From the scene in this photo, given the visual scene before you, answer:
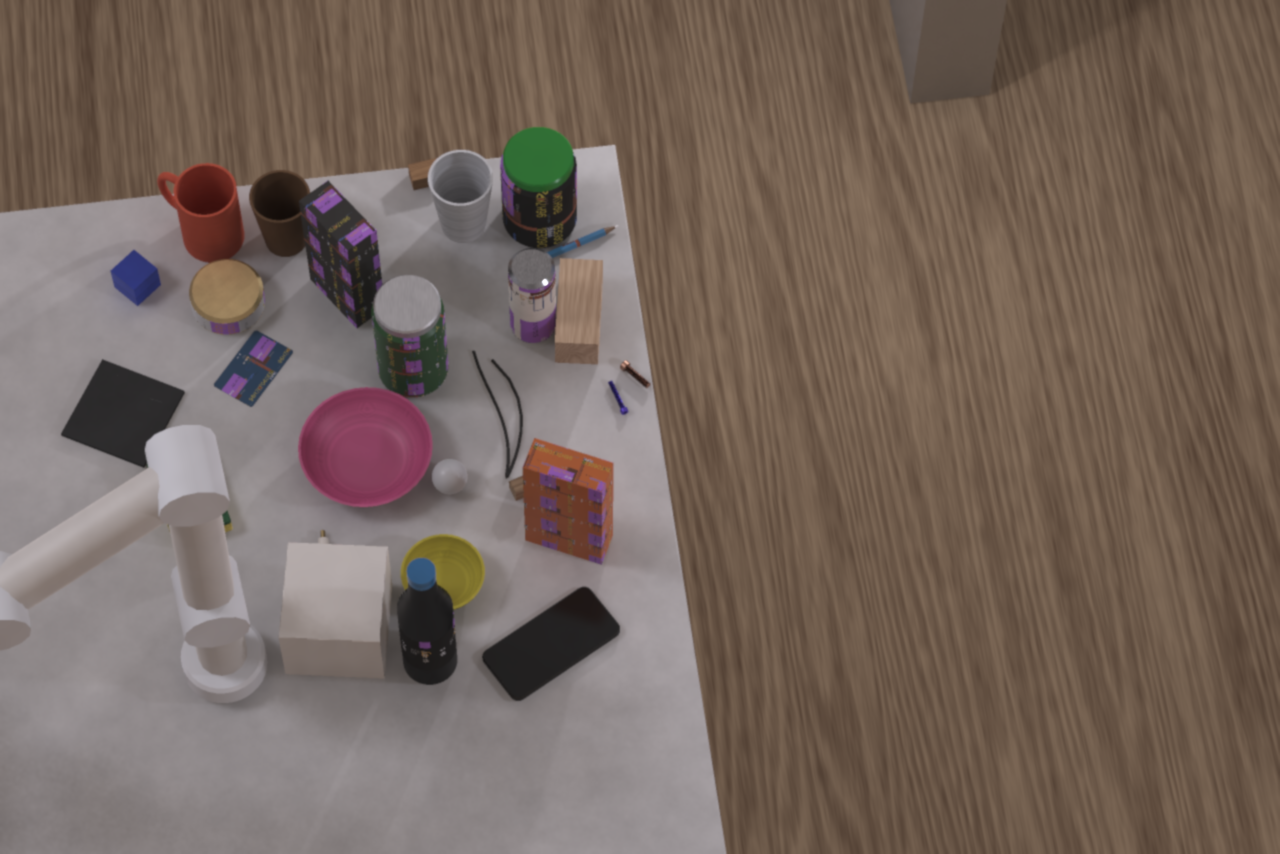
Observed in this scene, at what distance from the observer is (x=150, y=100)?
17.385 feet

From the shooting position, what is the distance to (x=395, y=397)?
397.6cm

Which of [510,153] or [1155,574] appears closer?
[510,153]

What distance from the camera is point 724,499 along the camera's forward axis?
500.3cm

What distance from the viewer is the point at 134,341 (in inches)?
159.12

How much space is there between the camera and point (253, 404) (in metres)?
4.005

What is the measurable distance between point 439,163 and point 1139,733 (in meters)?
1.419

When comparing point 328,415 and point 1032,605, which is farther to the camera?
point 1032,605

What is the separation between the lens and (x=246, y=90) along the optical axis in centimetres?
530.9

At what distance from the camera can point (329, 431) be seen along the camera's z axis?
13.053 ft

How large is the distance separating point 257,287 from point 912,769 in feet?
4.232

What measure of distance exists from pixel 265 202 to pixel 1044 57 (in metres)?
1.686

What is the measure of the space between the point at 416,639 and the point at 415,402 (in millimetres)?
368

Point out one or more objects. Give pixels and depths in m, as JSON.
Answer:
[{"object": "card", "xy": [253, 368], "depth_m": 4.026}, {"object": "box", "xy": [568, 501], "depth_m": 3.804}]

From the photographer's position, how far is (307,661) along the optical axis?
3.819m

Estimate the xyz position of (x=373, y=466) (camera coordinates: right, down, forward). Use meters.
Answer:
(-0.300, 0.045, 3.967)

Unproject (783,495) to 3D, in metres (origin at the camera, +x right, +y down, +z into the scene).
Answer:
(0.204, 0.097, 5.007)
